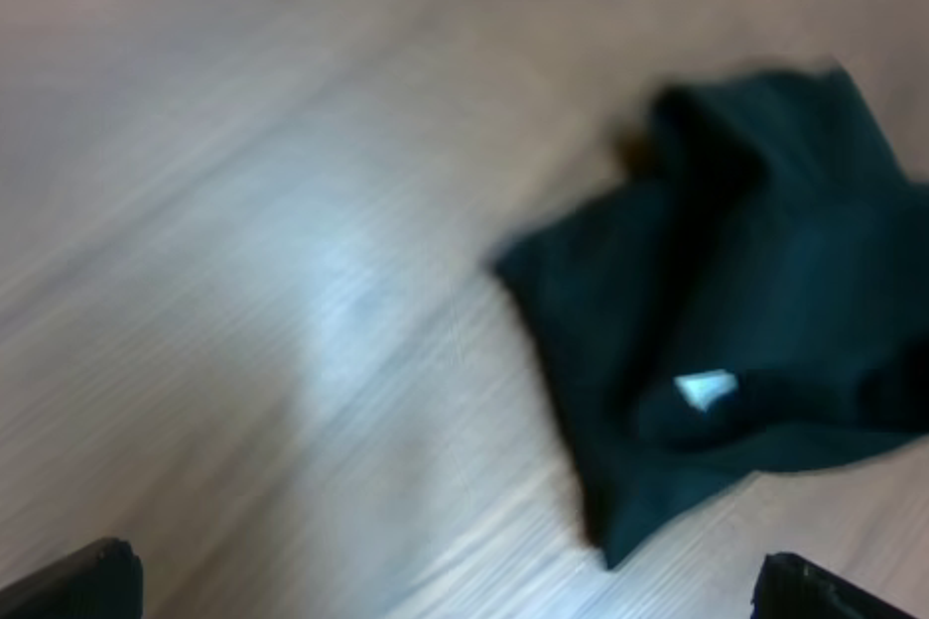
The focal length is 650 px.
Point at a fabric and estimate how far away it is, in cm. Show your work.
Position in the image: (791, 314)
Opposite edges: (719, 84), (855, 461)
Size in the image = sqrt((855 - 719)^2 + (461 - 84)^2) = 401 px
Actual size ≈ 17.5 cm
Depth = focal length * actual size / size in the image = 650 * 17.5 / 401 = 28.4 cm
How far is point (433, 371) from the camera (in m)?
0.318
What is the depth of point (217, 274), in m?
0.295
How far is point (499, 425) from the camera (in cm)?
32.5
